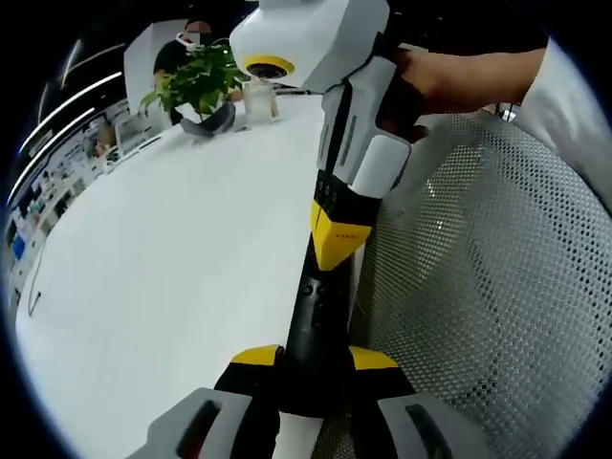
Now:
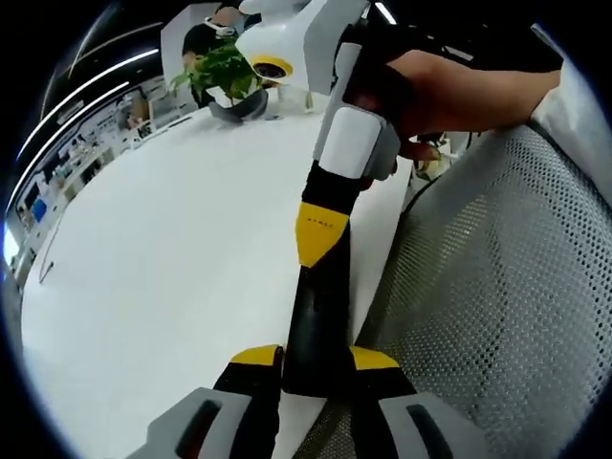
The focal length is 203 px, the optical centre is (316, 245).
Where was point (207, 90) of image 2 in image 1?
[177, 108]
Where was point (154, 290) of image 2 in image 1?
[155, 294]
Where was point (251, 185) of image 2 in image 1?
[235, 189]
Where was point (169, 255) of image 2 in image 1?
[166, 260]
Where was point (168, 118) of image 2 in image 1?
[134, 142]
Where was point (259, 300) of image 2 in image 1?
[262, 282]
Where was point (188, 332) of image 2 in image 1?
[198, 324]
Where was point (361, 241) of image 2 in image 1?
hidden
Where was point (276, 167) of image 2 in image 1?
[255, 172]
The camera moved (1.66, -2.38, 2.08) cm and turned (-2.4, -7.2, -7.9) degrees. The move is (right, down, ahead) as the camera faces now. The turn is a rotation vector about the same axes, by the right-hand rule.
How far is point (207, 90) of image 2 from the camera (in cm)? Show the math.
Match in image 1: (177, 108)
Lens distortion: too large to triangulate
Depth ≈ 42.1 cm
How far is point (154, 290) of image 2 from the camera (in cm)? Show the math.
Match in image 1: (155, 294)
Lens distortion: too large to triangulate
Depth ≈ 14.9 cm
